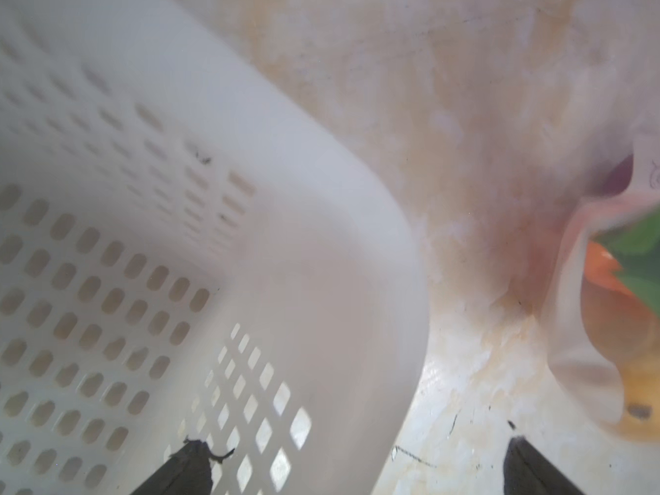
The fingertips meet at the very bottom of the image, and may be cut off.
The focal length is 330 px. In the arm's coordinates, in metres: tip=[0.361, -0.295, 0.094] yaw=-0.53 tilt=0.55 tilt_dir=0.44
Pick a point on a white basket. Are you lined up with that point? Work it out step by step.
White basket: pixel (150, 273)
Where the gripper would land: (298, 373)
Gap right in the picture ≈ -0.067 m
Gap up in the picture ≈ 0.049 m
Picture right, in the arm's axes = (cos(yaw), sin(yaw)) = (cos(-0.53), sin(-0.53)) = (0.863, -0.506)
Picture up, in the arm's axes = (-sin(yaw), cos(yaw)) = (0.506, 0.863)
Move = gap right × picture right + gap up × picture up = -0.067 × (0.863, -0.506) + 0.049 × (0.506, 0.863) = (-0.033, 0.076) m
Target = tip + move = (0.361, -0.295) + (-0.033, 0.076) = (0.328, -0.219) m
Distance to move = √((-0.033)² + 0.076²) = 0.083 m
Lined up (within 0.02 m)? 0.083 ≥ 0.02, so no
